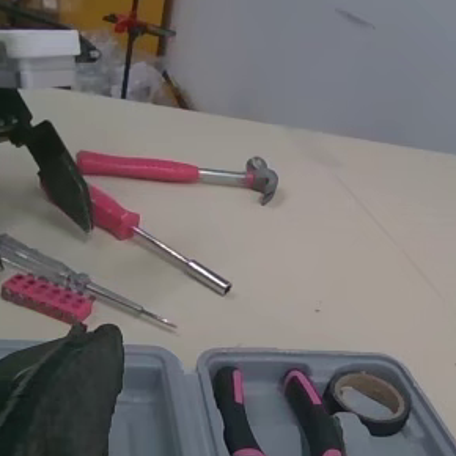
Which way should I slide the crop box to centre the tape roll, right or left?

right

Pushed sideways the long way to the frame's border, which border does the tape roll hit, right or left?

left

